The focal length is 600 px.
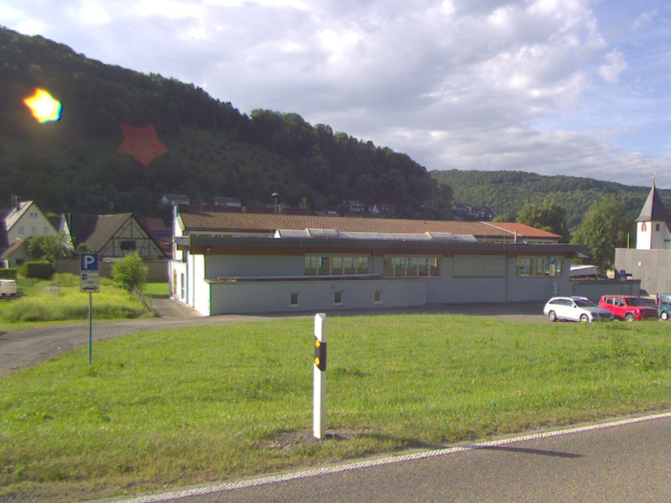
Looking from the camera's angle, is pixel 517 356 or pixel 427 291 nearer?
pixel 517 356

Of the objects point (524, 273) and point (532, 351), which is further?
point (524, 273)

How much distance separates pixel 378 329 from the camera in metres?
22.2

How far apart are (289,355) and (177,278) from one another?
136 feet

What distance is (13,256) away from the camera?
8526 cm

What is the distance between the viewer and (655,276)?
61079mm

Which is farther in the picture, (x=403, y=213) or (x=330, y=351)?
(x=403, y=213)

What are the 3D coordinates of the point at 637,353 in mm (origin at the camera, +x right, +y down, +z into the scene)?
(6593, 2146, 12252)

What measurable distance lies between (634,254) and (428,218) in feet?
79.3

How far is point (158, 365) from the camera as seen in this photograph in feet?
43.7

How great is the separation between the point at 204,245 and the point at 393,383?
3119cm

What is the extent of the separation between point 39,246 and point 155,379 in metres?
82.4

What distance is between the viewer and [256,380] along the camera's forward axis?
35.2 feet

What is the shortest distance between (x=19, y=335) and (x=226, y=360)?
13187 millimetres

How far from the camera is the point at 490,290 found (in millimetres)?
47914

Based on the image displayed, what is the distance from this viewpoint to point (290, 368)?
12185 mm

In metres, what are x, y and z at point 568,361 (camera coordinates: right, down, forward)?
(5.14, 2.32, 12.59)

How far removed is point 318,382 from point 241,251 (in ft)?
103

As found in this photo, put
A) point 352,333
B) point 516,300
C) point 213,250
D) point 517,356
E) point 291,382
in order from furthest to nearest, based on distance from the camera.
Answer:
point 516,300 > point 213,250 > point 352,333 > point 517,356 > point 291,382

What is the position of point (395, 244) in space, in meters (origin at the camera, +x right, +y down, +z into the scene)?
(4.66, -0.51, 45.29)

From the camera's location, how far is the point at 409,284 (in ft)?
144

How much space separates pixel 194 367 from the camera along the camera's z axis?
1242cm

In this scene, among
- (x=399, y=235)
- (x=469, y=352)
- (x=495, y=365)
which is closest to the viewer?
(x=495, y=365)
